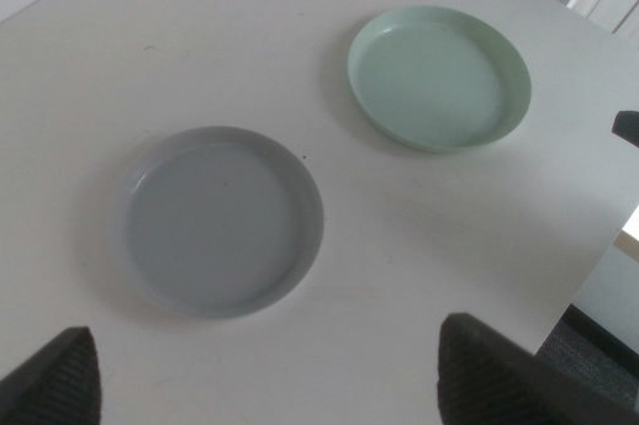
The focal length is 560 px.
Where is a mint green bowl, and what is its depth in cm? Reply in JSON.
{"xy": [436, 68], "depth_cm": 62.6}
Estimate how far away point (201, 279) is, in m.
0.489
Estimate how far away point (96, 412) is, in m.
0.118
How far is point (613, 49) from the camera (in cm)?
65.3
